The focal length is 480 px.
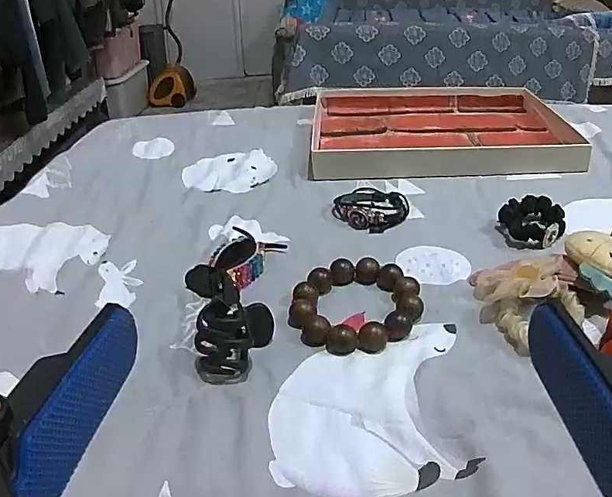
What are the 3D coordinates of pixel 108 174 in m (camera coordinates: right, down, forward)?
(-0.243, -0.084, 0.549)

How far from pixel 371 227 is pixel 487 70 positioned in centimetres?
156.8

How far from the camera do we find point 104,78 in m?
2.692

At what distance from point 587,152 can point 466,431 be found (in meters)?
0.392

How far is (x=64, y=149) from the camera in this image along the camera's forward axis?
2.138 metres

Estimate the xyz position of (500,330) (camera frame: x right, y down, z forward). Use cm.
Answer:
(13.2, 6.0, 30.8)

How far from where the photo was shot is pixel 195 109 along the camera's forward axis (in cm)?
312.4

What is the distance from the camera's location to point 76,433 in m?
0.083

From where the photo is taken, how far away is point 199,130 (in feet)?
2.156

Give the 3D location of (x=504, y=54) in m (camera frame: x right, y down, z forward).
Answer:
(0.781, -0.743, 1.654)

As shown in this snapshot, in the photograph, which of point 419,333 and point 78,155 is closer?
point 419,333

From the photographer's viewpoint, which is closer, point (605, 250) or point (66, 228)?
point (605, 250)

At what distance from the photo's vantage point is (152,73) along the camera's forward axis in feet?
10.546

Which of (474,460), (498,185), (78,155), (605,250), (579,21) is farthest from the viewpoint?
(579,21)

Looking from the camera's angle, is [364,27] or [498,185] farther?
[364,27]

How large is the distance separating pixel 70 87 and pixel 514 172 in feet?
8.037

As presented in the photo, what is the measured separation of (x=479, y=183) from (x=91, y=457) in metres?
0.441

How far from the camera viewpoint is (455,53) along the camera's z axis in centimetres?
165.7

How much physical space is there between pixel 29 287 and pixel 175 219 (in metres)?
0.160

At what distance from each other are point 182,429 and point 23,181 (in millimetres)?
1906

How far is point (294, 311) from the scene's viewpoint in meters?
0.331

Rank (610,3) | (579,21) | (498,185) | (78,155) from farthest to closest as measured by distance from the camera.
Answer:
1. (610,3)
2. (579,21)
3. (78,155)
4. (498,185)

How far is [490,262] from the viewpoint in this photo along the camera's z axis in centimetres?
37.4
